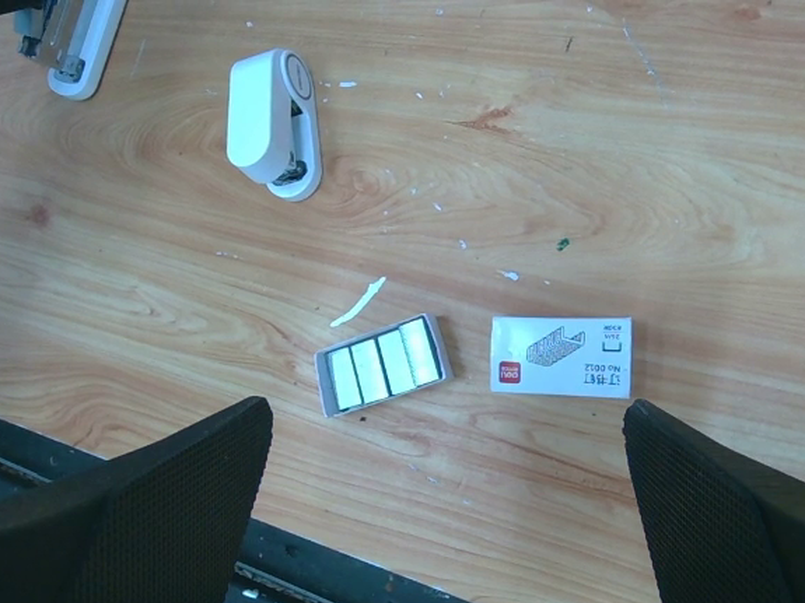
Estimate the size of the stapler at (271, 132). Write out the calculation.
Real span ≈ 6.2 cm
Opposite edges: (266, 52), (276, 195)
Span in the image = √((276 − 266)² + (195 − 52)²) = 143 px
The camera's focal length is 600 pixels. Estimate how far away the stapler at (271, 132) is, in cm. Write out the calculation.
Distance = focal length × real span ÷ span in the image = 600 × 6.2 ÷ 143 = 26.0 cm
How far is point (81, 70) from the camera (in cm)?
32.5
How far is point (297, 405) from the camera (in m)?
0.281
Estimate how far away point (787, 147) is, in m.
0.231
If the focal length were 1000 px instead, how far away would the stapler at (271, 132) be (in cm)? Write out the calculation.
Distance = focal length × real span ÷ span in the image = 1000 × 6.2 ÷ 143 = 43.4 cm
